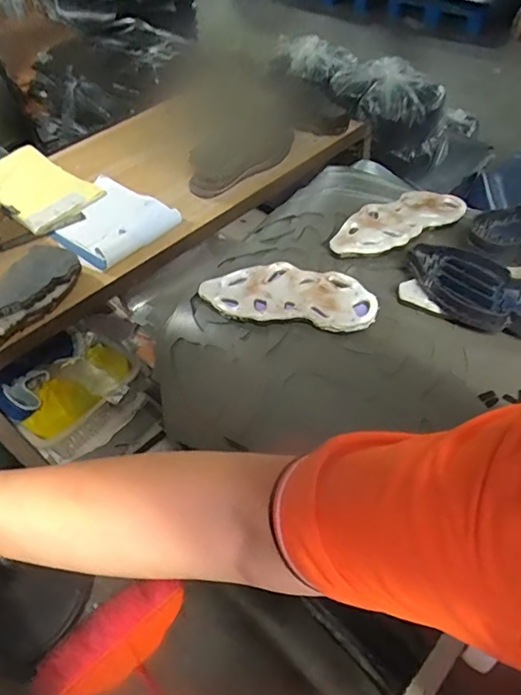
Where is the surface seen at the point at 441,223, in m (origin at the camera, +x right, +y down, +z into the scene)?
(0.310, -0.212, 0.864)

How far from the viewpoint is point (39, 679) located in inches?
45.30

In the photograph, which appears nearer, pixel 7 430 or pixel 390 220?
pixel 390 220

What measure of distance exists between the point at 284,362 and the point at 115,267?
21.46 inches

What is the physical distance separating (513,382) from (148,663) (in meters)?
1.04

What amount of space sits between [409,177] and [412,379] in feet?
4.50

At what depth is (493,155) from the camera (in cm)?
193.4

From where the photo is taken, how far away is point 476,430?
0.23m

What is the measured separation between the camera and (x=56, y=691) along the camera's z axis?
115.1cm

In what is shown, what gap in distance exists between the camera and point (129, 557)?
0.32m

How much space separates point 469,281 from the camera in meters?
0.71

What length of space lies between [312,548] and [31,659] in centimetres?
122.5

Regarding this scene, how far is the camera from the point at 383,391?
0.67m

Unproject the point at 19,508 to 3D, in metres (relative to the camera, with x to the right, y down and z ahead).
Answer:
(-0.157, 0.105, 0.330)

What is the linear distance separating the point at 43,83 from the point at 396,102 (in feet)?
5.68

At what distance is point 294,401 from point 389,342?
0.16m

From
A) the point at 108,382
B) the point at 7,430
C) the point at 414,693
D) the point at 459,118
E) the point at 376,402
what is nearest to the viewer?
the point at 414,693

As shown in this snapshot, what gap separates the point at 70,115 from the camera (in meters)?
2.38

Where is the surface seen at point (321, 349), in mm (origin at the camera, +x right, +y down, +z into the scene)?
(87, 3, 721)

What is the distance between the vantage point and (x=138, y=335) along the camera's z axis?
89.2cm

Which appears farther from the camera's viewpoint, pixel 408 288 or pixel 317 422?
pixel 408 288

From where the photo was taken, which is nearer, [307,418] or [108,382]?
[307,418]

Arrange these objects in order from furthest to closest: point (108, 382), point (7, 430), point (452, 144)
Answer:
point (452, 144), point (108, 382), point (7, 430)
